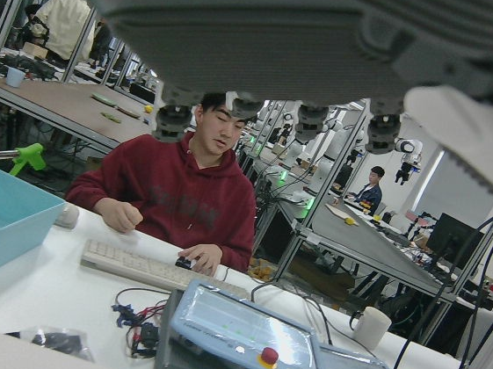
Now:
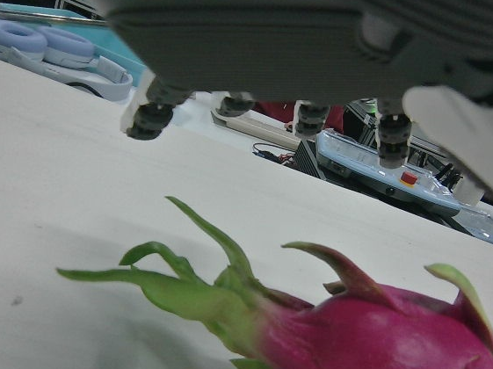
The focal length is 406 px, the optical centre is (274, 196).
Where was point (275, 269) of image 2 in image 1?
out of view
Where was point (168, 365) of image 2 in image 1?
out of view
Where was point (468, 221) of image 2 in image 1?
out of view
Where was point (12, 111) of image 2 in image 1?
out of view
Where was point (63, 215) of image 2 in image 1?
out of view
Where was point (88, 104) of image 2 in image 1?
out of view
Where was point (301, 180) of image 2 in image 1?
out of view
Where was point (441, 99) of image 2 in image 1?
on the gripper
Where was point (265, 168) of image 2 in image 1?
out of view
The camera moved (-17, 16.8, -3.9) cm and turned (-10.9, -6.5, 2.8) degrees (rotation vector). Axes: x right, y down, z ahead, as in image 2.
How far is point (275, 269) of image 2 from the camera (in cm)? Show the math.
Same point in image 1: out of view, so can't triangulate
Estimated depth ~ 35.7 cm
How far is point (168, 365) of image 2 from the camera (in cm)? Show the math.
Same point in image 1: out of view, so can't triangulate
Estimated depth ~ 22.6 cm
